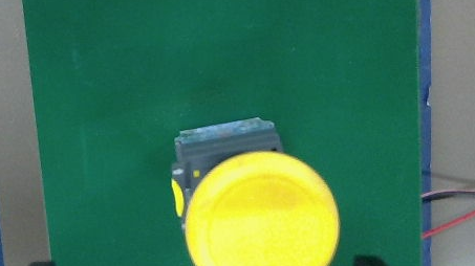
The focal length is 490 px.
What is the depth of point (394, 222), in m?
0.197
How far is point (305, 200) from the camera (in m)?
0.134
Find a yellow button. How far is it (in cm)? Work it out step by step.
Location: (262, 214)
Edge pixels: (186, 227), (339, 227)
Size in pixels = 339 - 186 = 153 px
Actual size ~ 4.3 cm
Depth = focal length * actual size / size in pixels = 490 * 4.3 / 153 = 13.8 cm
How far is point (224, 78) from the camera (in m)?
0.189
